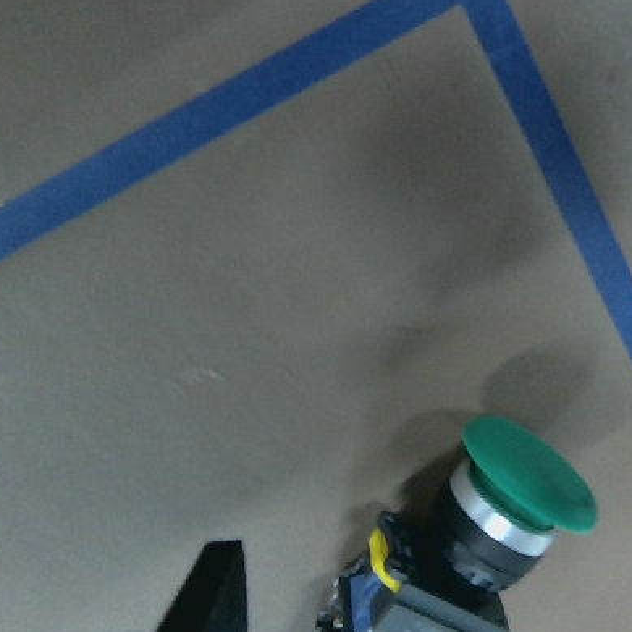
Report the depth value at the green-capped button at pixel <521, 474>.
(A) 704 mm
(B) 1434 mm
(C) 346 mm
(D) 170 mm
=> D
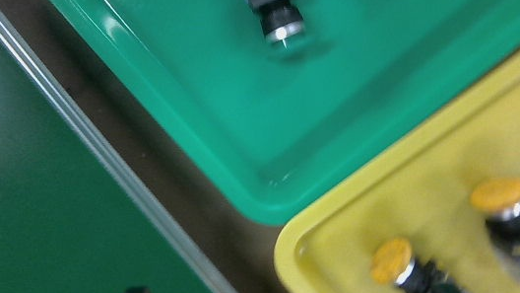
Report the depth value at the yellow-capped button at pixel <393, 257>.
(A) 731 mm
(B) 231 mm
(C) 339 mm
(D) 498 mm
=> C
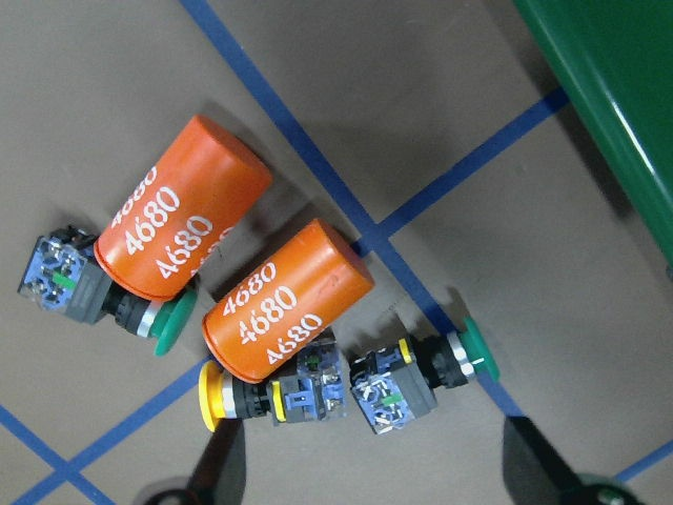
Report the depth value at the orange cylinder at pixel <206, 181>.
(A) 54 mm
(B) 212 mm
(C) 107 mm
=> B
